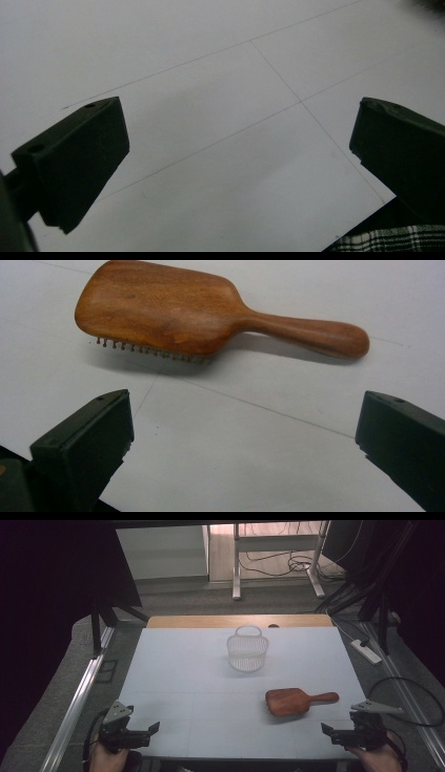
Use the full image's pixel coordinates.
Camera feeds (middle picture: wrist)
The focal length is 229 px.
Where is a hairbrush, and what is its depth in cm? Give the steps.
Location: (173, 309)
Edge pixels: (80, 296), (369, 349)
Apparent size = sqrt((369 - 80)^2 + (349 - 296)^2) = 294 px
Physical size ≈ 23.6 cm
Distance = focal length * physical size / apparent size = 229 * 23.6 / 294 = 18.4 cm
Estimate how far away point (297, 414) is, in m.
0.178
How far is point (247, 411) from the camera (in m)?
0.184
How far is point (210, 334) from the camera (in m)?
0.174
